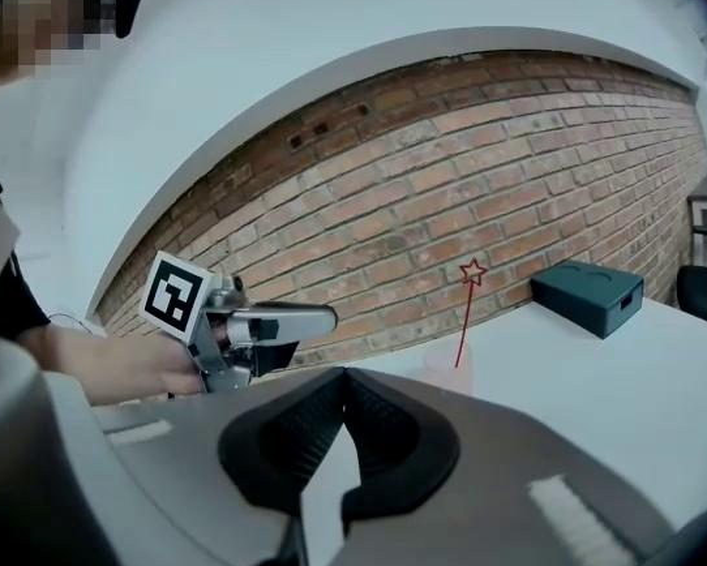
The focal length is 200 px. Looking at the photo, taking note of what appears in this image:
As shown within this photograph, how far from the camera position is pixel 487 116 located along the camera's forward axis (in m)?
0.346

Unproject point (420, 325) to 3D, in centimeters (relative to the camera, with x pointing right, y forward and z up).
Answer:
(17.5, 49.7, -11.1)

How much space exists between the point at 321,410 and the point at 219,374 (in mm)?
136

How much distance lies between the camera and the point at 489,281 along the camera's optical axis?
0.443 meters

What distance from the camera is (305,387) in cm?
8.3

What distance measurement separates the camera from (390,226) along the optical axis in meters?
0.453

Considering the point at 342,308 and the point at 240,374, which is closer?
the point at 240,374

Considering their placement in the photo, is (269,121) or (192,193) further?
(192,193)

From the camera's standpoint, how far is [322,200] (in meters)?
0.463

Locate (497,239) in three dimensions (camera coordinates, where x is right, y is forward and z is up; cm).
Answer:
(35.3, 41.7, 10.3)

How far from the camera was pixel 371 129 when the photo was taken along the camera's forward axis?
0.402 m

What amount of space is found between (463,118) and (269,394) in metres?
0.615

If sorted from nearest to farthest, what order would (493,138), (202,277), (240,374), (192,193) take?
(202,277) < (240,374) < (493,138) < (192,193)

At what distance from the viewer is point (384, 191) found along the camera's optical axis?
436mm

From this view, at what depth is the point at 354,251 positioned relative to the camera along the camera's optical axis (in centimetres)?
48.1

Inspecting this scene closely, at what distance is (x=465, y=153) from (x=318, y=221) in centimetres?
39.8

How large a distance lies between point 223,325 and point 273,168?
0.474 m

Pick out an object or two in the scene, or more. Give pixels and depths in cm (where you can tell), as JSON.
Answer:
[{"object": "cup", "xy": [448, 367], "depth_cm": 28.3}, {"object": "star stick", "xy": [465, 325]}]
